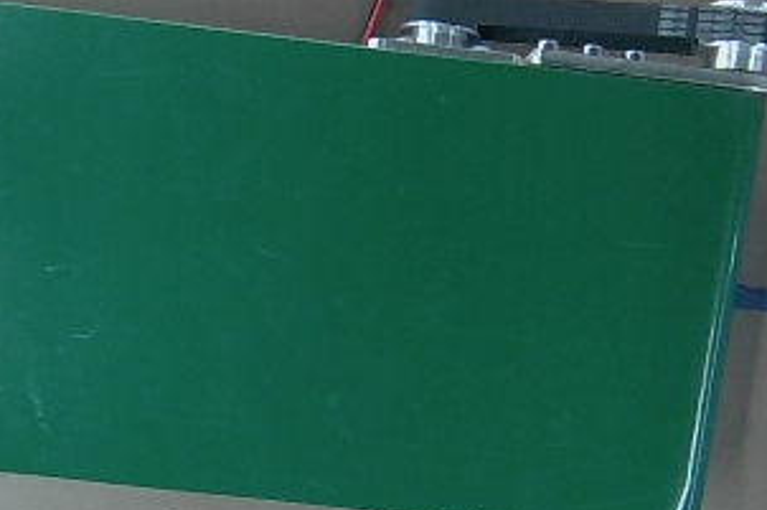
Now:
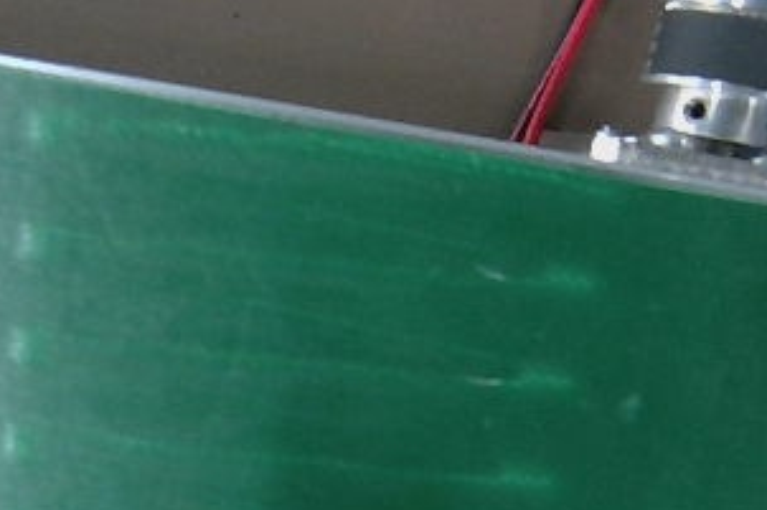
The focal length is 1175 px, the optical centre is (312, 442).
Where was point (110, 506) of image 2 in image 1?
[162, 219]
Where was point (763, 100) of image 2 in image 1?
[455, 29]
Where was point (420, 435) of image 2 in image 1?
[303, 176]
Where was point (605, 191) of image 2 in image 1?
[375, 59]
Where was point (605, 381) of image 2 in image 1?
[384, 146]
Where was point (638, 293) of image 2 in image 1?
[394, 104]
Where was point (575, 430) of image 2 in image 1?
[373, 170]
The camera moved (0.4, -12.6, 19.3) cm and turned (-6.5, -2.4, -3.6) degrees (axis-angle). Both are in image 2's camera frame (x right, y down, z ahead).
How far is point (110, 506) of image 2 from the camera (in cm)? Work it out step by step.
Same point in image 1: (162, 219)
Lens distortion: small
Corrected for the turn = (162, 219) rotated by (6.5, 2.4, 3.6) degrees = (227, 71)
Parallax in y = 71 − 506 = -435 px
Pixels from centre = 71 − 442 = -371 px
Depth = (focal length × move down − pixels from centre × move ahead) / parallax = (1175 × (-12.6) − (-371) × 19.3) / (-435) = (-14805 − (-7160.3)) / (-435) = -7644.7 / (-435) = 17.6 cm
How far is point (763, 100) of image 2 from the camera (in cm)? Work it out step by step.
Same point in image 1: (455, 29)
Lens distortion: small
Corrected for the turn = (455, 29) rotated by (6.5, 2.4, 3.6) degrees = (545, -119)
Parallax in y = -119 − 100 = -219 px
Pixels from centre = -119 − 442 = -561 px
Depth = (focal length × move down − pixels from centre × move ahead) / parallax = (1175 × (-12.6) − (-561) × 19.3) / (-219) = (-14805 − (-10827.3)) / (-219) = -3977.7 / (-219) = 18.2 cm
